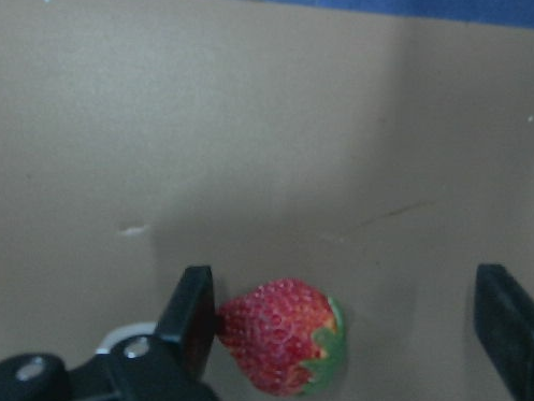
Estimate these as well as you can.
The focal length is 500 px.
i wonder if the strawberry is wider than 15 millimetres
Reply YES or NO. Answer: YES
Report the depth value at the strawberry. Answer in a sentence. Answer: Its depth is about 142 millimetres.
